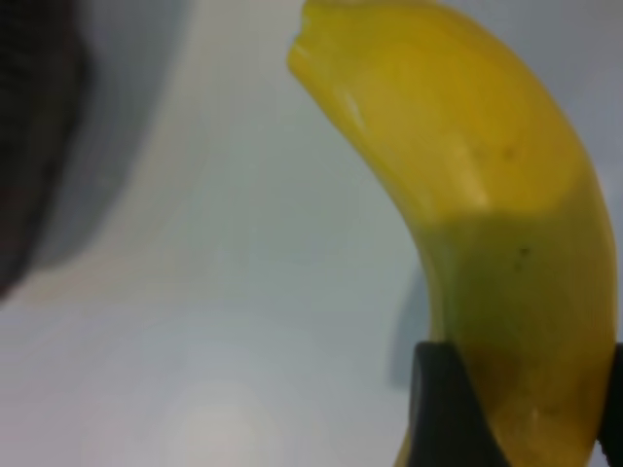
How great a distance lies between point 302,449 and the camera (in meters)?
0.234
